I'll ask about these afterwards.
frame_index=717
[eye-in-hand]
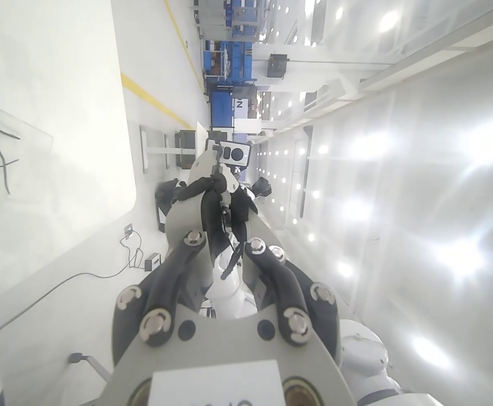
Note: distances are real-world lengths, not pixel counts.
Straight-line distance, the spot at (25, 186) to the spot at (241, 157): 30.8 cm.
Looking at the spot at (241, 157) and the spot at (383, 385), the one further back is the spot at (383, 385).
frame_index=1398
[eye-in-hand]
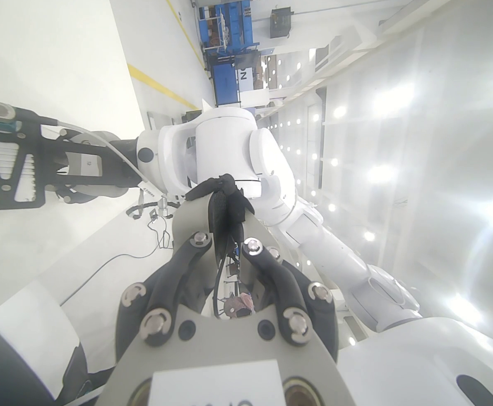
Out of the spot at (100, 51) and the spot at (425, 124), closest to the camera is the spot at (100, 51).
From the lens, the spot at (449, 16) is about 340.6 cm away.
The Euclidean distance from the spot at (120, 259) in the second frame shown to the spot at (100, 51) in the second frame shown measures 135.7 cm.
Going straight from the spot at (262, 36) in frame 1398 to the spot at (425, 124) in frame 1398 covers 407.3 cm.
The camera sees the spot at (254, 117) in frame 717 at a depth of 639.0 cm.
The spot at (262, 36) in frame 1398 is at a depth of 452.9 cm.
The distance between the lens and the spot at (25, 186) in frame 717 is 23.2 cm.
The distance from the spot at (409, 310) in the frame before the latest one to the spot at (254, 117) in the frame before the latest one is 635.1 cm.
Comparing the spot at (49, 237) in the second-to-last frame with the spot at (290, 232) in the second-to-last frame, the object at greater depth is the spot at (290, 232) in the second-to-last frame.
